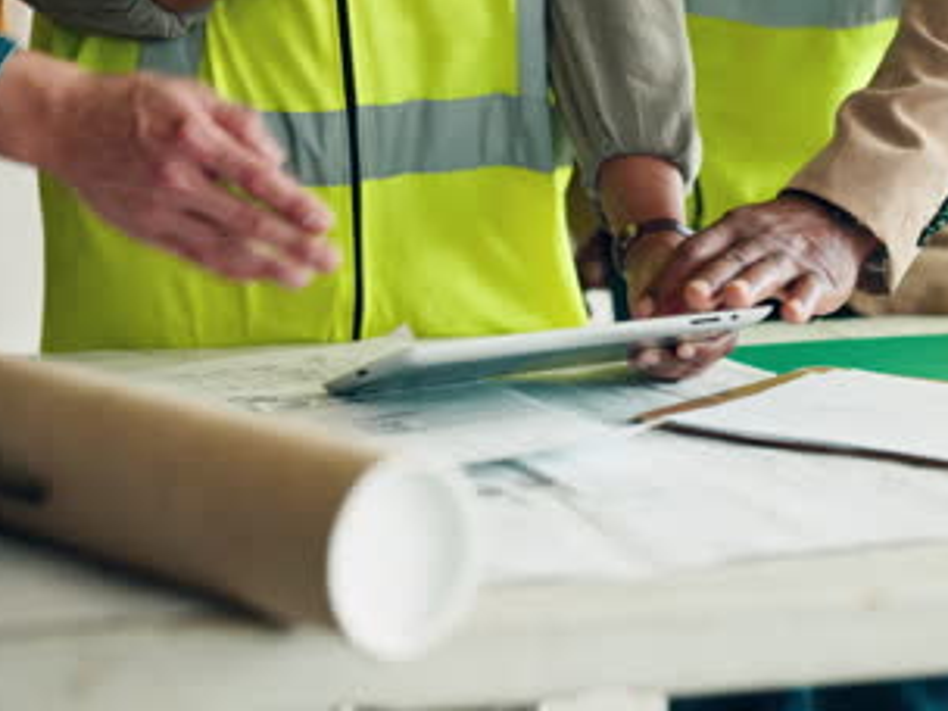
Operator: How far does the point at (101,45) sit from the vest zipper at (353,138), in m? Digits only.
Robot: 0.162
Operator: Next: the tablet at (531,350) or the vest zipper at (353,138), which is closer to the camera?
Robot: tablet
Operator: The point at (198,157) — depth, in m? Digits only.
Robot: 1.038
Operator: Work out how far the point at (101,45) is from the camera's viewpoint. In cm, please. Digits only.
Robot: 144.3
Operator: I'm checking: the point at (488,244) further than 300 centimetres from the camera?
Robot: No.
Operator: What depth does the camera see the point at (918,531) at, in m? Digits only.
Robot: 0.982
